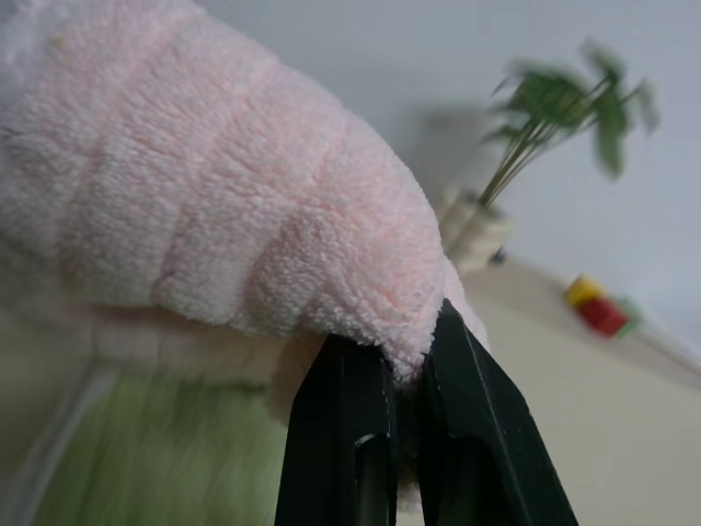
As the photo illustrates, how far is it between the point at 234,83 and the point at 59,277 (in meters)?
0.042

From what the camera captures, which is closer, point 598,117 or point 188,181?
point 188,181

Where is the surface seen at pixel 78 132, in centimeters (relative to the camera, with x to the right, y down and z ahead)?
(-3.9, -1.9, 6.0)

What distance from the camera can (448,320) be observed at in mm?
73

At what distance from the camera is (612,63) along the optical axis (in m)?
0.428

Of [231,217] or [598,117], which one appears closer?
[231,217]

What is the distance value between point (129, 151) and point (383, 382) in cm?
4.9

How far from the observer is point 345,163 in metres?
0.068

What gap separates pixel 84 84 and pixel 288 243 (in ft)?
0.122

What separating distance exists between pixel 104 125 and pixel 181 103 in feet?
0.036

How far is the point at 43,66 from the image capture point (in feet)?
0.199

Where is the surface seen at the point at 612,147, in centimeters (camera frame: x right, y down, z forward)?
(27.4, -12.5, 44.7)

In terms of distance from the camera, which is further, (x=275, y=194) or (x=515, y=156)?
(x=515, y=156)

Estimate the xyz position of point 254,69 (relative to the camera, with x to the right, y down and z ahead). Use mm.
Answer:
(-16, -32, 70)

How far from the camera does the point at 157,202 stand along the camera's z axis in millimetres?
62

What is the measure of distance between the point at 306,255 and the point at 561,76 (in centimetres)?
46.2

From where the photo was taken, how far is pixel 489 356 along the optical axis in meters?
0.068

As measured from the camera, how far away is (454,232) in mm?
512

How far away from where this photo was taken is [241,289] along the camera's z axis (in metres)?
0.068

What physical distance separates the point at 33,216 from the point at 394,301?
0.181 feet

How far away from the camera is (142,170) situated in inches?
2.39
